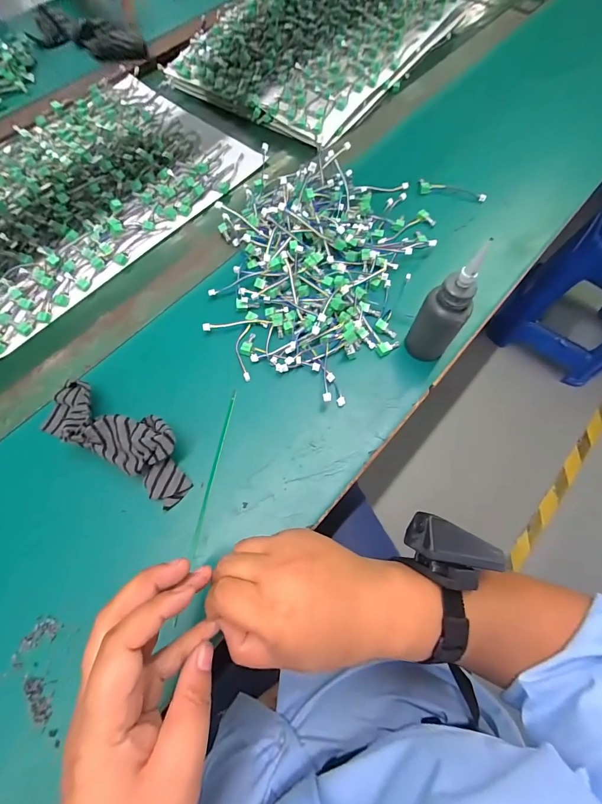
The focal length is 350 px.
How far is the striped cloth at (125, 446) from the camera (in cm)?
34.3
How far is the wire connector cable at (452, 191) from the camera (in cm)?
50.2
